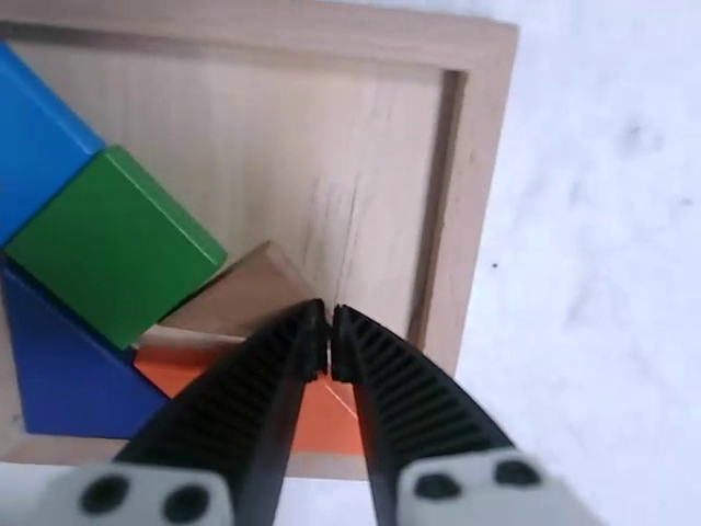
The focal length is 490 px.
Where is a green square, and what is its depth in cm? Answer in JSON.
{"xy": [113, 246], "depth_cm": 11.2}
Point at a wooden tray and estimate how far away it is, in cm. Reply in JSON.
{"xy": [330, 130], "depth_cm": 11.4}
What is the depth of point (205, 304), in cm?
12.2
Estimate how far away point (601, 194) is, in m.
0.121
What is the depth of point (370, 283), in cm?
12.5
